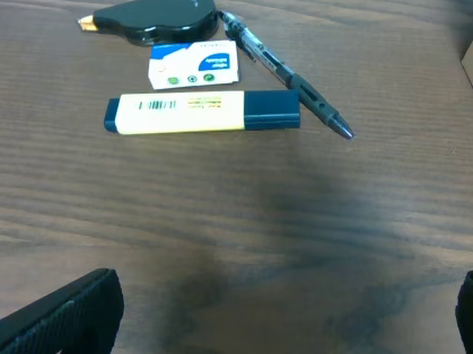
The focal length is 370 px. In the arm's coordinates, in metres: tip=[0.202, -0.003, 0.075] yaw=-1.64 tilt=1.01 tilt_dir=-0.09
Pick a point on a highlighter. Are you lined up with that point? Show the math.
Highlighter: at (169, 113)
Where the gripper would land if it went straight down: (278, 333)
Offset right in the picture ≈ -0.066 m
Offset up in the picture ≈ 0.115 m
Picture right, in the arm's axes = (cos(yaw), sin(yaw)) = (cos(-1.64), sin(-1.64)) = (-0.069, -0.998)
Picture up, in the arm's axes = (-sin(yaw), cos(yaw)) = (0.998, -0.069)
Move = offset right × picture right + offset up × picture up = -0.066 × (-0.069, -0.998) + 0.115 × (0.998, -0.069) = (0.119, 0.058) m
Target = tip + move = (0.202, -0.003) + (0.119, 0.058) = (0.321, 0.055) m
Length of the move = √(0.119² + 0.058²) = 0.132 m
Lined up (within 0.02 m)? 0.132 ≥ 0.02, so no
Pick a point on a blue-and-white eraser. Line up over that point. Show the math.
Blue-and-white eraser: at (187, 64)
Where the gripper would land if it went straight down: (278, 333)
Offset right in the picture ≈ -0.061 m
Offset up in the picture ≈ 0.152 m
Picture right, in the arm's axes = (cos(yaw), sin(yaw)) = (cos(-1.64), sin(-1.64)) = (-0.069, -0.998)
Picture up, in the arm's axes = (-sin(yaw), cos(yaw)) = (0.998, -0.069)
Move = offset right × picture right + offset up × picture up = -0.061 × (-0.069, -0.998) + 0.152 × (0.998, -0.069) = (0.156, 0.050) m
Target = tip + move = (0.202, -0.003) + (0.156, 0.050) = (0.358, 0.047) m
Length of the move = √(0.156² + 0.050²) = 0.164 m
Lined up already (within 0.02 m)? 0.164 ≥ 0.02, so no
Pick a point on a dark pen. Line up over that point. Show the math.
Dark pen: at (237, 32)
Where the gripper would land if it went straight down: (278, 333)
Offset right in the picture ≈ -0.032 m
Offset up in the picture ≈ 0.193 m
Picture right, in the arm's axes = (cos(yaw), sin(yaw)) = (cos(-1.64), sin(-1.64)) = (-0.069, -0.998)
Picture up, in the arm's axes = (-sin(yaw), cos(yaw)) = (0.998, -0.069)
Move = offset right × picture right + offset up × picture up = -0.032 × (-0.069, -0.998) + 0.193 × (0.998, -0.069) = (0.195, 0.019) m
Target = tip + move = (0.202, -0.003) + (0.195, 0.019) = (0.397, 0.016) m
Length of the move = √(0.195² + 0.019²) = 0.196 m
Lined up already (within 0.02 m)? 0.196 ≥ 0.02, so no
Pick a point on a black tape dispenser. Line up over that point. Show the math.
Black tape dispenser: at (169, 17)
Where the gripper would land if it went straight down: (278, 333)
Offset right in the picture ≈ -0.080 m
Offset up in the picture ≈ 0.196 m
Picture right, in the arm's axes = (cos(yaw), sin(yaw)) = (cos(-1.64), sin(-1.64)) = (-0.069, -0.998)
Picture up, in the arm's axes = (-sin(yaw), cos(yaw)) = (0.998, -0.069)
Move = offset right × picture right + offset up × picture up = -0.080 × (-0.069, -0.998) + 0.196 × (0.998, -0.069) = (0.201, 0.066) m
Target = tip + move = (0.202, -0.003) + (0.201, 0.066) = (0.403, 0.063) m
Length of the move = √(0.201² + 0.066²) = 0.212 m
Lined up already (within 0.02 m)? 0.212 ≥ 0.02, so no
